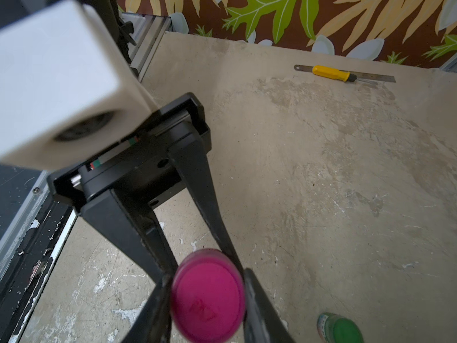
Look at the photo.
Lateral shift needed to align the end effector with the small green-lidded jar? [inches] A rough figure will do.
Right: 6 inches.
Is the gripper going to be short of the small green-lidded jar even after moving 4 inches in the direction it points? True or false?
False.
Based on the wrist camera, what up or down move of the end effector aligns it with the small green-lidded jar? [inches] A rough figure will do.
Down: 6 inches.
